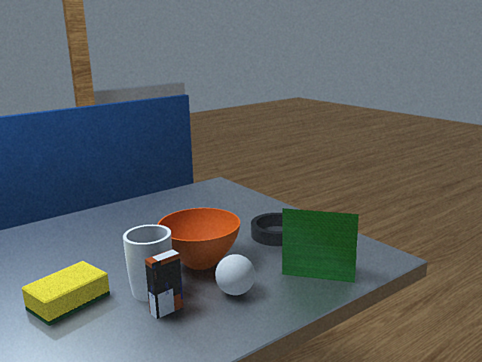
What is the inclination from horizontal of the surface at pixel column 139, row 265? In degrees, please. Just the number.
88
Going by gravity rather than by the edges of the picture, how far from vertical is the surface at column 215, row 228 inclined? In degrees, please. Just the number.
30
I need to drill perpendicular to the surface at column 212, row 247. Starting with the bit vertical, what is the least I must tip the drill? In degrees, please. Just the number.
71
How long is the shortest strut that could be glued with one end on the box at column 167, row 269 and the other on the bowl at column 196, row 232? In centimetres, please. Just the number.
5
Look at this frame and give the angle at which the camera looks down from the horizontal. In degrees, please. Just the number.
18
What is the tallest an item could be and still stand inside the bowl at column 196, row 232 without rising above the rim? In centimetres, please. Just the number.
6
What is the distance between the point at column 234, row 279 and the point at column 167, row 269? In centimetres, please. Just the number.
9
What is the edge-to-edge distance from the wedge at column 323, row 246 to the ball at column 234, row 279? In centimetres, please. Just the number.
6
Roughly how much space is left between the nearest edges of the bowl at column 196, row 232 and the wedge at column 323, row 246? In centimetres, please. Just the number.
7
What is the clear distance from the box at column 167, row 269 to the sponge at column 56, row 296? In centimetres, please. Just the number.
8
